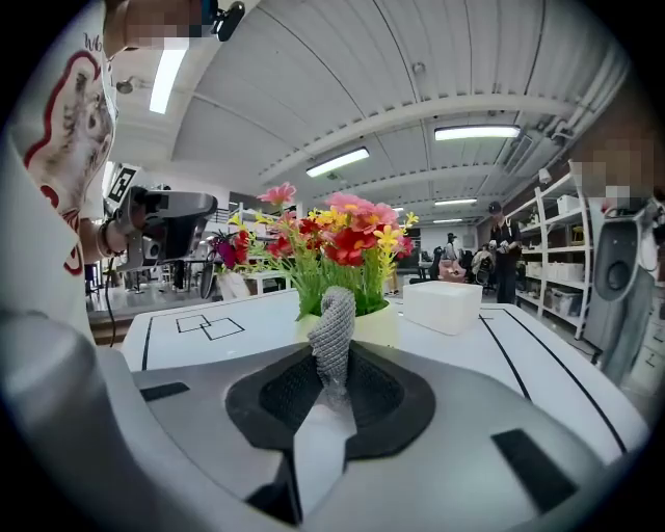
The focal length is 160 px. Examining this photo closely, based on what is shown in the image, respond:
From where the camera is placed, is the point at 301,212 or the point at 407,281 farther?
the point at 301,212

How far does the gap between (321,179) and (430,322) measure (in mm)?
4029

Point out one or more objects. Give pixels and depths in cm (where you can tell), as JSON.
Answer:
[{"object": "cream flower pot", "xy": [378, 323], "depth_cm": 14.1}, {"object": "grey knitted cloth", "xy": [335, 330]}]

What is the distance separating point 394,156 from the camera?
2.640 meters

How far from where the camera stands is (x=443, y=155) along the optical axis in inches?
93.06

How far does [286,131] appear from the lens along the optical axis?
6.382 ft

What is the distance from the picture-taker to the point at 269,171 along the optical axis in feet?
9.727

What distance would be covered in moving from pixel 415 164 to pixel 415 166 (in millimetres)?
76

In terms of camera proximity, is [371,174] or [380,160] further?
[371,174]

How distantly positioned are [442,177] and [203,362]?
14.341 ft

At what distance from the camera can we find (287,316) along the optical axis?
34.4 cm

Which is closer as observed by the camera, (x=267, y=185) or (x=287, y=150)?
(x=287, y=150)

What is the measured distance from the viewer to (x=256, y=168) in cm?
287.8

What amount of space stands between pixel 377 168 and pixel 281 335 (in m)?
3.819

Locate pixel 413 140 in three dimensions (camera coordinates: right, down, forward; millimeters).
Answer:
(1340, -2136, 2129)

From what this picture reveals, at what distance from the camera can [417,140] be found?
2.113 metres

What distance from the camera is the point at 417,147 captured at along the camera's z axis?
7.452ft

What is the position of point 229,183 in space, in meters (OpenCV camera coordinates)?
(-2.702, -2.042, 3.254)
